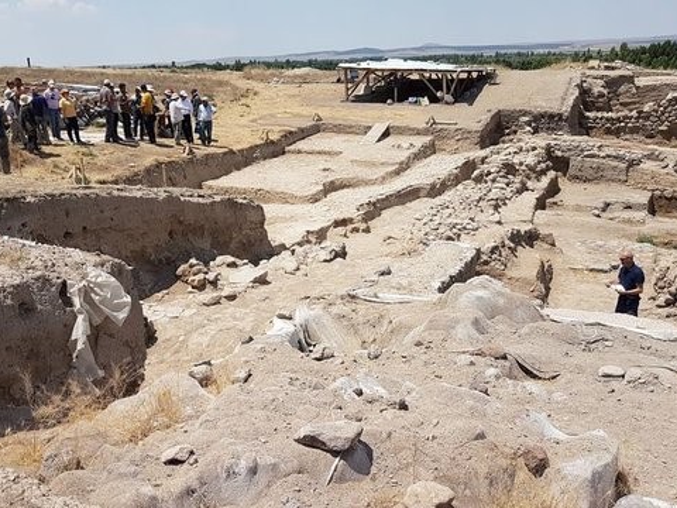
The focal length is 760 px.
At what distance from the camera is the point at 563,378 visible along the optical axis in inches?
230

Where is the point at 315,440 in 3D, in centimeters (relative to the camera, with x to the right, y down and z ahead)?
(-12, 100, 404)

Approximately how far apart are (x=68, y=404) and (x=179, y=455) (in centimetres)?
205

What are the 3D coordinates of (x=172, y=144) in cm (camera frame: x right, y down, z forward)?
(-345, -227, 1573)

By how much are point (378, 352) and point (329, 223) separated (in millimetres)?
6367

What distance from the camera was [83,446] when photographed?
421 cm

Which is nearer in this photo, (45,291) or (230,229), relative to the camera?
(45,291)

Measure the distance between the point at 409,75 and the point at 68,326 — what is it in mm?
20547

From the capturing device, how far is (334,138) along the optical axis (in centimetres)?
1931

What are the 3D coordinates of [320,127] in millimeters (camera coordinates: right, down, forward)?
(-469, -3359, 20138)

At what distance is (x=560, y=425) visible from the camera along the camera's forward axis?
5.11 m

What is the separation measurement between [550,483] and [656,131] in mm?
21109

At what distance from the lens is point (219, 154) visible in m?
15.7

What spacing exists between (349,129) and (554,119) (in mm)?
5732

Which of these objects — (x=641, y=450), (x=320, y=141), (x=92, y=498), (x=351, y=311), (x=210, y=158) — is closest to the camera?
(x=92, y=498)

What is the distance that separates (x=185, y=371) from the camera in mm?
5986

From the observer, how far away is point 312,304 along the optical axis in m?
7.74

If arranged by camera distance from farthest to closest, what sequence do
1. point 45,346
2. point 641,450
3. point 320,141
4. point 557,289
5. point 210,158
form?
point 320,141 → point 210,158 → point 557,289 → point 45,346 → point 641,450

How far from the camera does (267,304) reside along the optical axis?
8.49 m

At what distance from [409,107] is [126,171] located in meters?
11.1

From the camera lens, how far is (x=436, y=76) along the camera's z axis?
25440 millimetres

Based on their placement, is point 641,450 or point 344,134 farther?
point 344,134

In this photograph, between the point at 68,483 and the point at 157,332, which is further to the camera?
the point at 157,332
